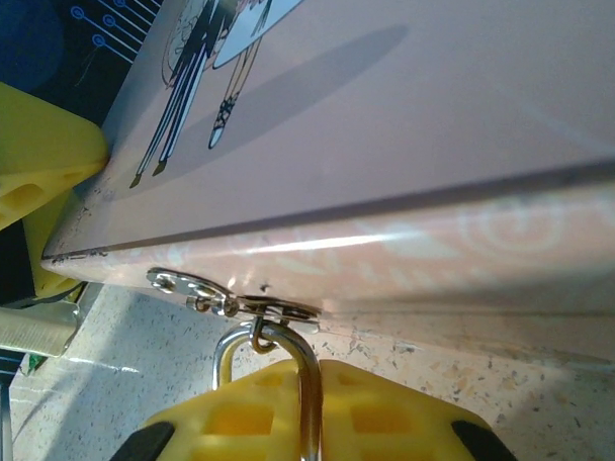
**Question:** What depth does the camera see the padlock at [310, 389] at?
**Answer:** It's roughly 7.4 cm from the lens.

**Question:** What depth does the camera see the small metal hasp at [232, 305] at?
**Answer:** It's roughly 8.5 cm from the lens.

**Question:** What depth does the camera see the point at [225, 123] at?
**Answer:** It's roughly 6.6 cm from the lens.

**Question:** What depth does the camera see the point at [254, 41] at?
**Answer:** It's roughly 7.2 cm from the lens.

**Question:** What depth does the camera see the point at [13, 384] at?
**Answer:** It's roughly 50.1 cm from the lens.

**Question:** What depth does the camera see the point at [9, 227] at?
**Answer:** It's roughly 17.6 cm from the lens.

